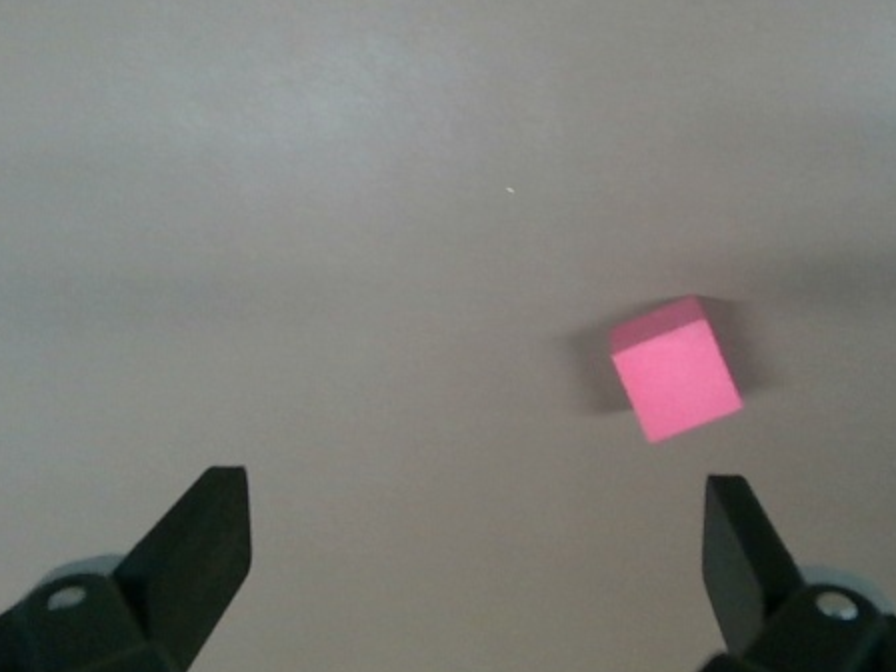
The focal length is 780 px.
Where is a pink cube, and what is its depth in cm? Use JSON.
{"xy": [669, 361], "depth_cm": 45.4}
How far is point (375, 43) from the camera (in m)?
0.507
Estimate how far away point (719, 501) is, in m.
0.140
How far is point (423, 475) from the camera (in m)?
0.545
